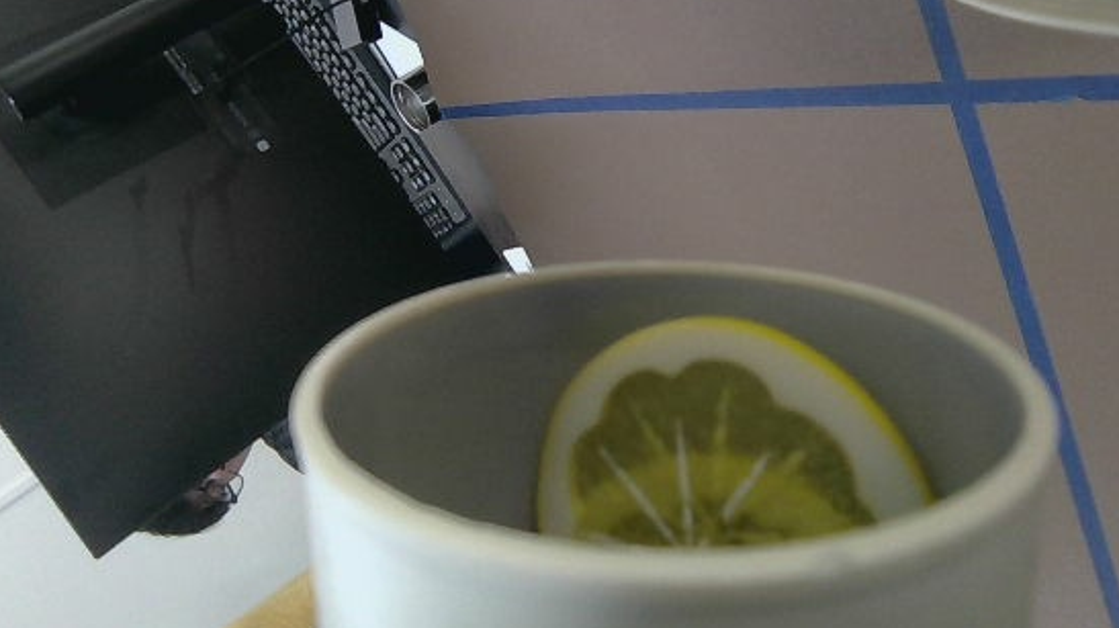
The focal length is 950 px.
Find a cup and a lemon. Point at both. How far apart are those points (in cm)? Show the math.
Cup: at (422, 408), depth ≈ 13.7 cm
Lemon: at (708, 432), depth ≈ 13.6 cm
Offset across the image ≈ 4.1 cm
Depth offset = 13.7 − 13.6 = 0.1 cm
Straight-line distance = √(offset across the image² + depth offset²) = √(4.1² + 0.1²) = 4.1 cm
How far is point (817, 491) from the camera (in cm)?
12.9
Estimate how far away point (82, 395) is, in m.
0.62
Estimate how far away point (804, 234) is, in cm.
47.3
